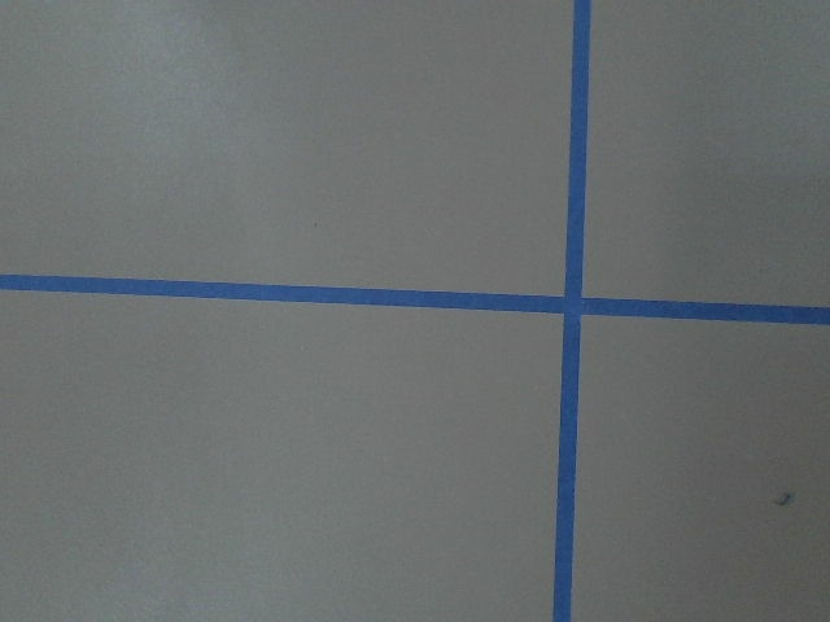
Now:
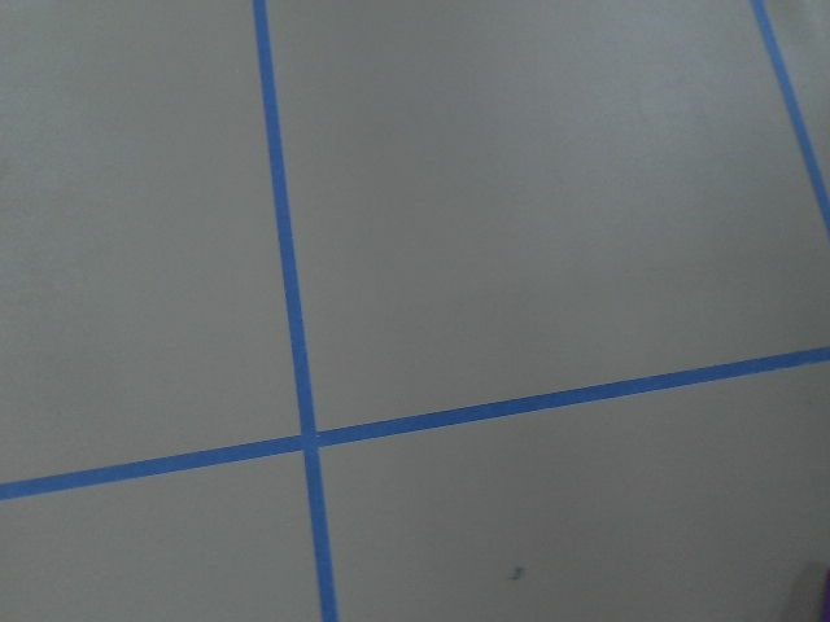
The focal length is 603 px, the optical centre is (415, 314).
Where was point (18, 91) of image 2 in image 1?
out of view
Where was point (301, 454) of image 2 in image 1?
[561, 317]
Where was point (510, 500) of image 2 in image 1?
[792, 419]
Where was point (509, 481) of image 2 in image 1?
[795, 398]
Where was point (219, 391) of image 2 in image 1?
[482, 233]
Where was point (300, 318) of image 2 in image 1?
[584, 166]
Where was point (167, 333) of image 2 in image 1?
[436, 159]
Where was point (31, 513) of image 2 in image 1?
[279, 319]
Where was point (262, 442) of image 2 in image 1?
[520, 296]
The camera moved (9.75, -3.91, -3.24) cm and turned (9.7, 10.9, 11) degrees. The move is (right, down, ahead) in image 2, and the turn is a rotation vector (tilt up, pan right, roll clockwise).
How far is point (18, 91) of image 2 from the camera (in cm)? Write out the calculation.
In image 1: out of view, so can't triangulate
Depth ≈ 44.4 cm
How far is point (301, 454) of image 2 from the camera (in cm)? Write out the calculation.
In image 1: (561, 317)
Lens distortion: small
Without the rotation = (561, 317) rotated by (-9.7, -10.9, -11) degrees = (453, 402)
Parallax in x = 453 - 301 = 152 px
Pixels from centre = 453 - 415 = 38 px
Depth = (focal length × move right - pixels from centre × move ahead) / parallax = (603 × 9.75 - 38 × (-3.24)) / 152 = (5879.25 - (-123.12)) / 152 = 6002.37 / 152 = 39.5 cm
